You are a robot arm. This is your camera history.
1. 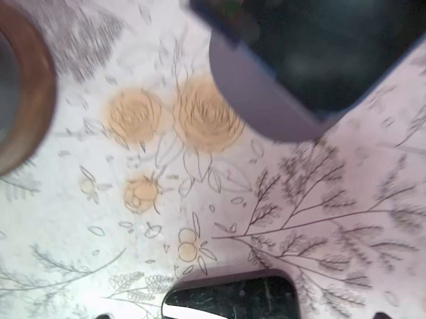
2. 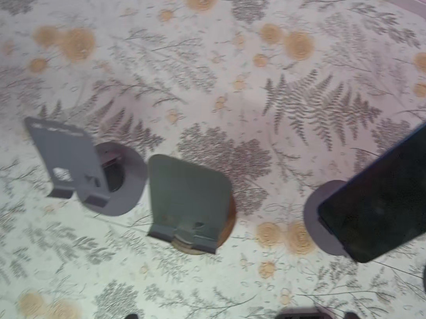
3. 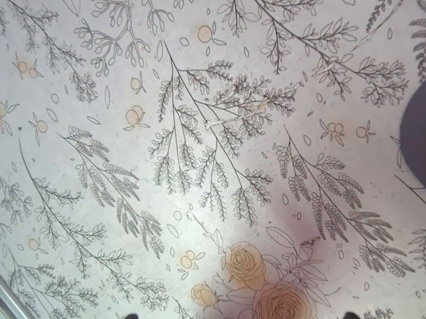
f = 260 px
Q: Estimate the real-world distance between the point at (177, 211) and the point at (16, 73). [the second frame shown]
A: About 11.5 inches.
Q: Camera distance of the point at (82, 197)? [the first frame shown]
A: About 6.0 inches.
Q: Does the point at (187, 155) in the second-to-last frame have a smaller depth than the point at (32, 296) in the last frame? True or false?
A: False.
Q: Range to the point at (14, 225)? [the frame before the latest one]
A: About 13.1 inches.
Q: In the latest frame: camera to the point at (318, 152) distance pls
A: About 6.0 inches.
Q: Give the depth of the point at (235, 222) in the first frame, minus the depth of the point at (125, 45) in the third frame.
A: -1.7 inches.
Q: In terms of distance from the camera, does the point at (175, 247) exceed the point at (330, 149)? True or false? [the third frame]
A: True.
